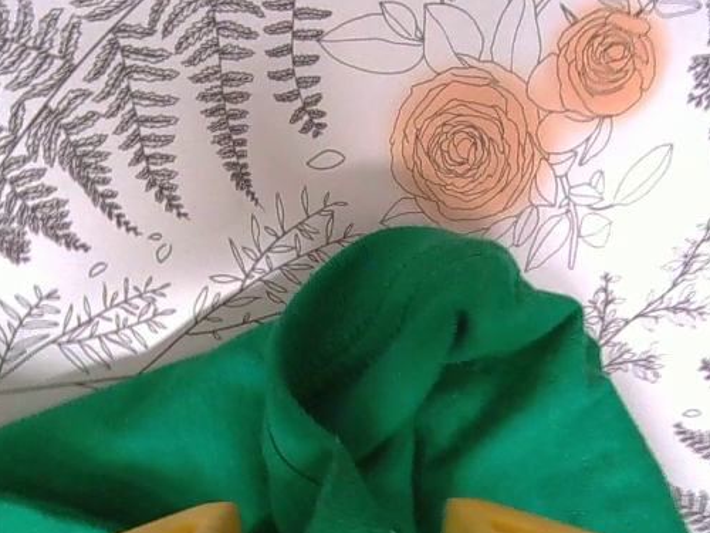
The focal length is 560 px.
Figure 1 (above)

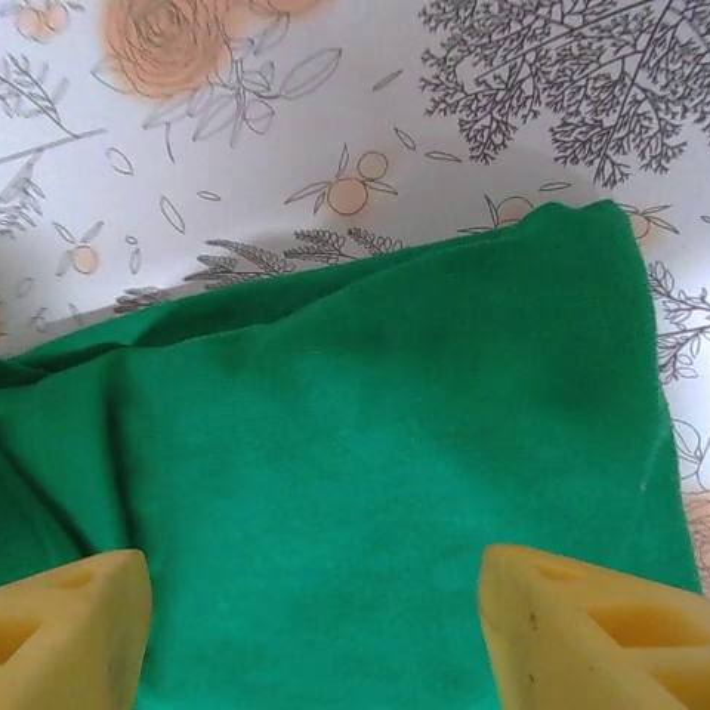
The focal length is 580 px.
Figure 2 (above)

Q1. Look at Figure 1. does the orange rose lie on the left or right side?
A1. Right.

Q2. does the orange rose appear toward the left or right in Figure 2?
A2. Left.

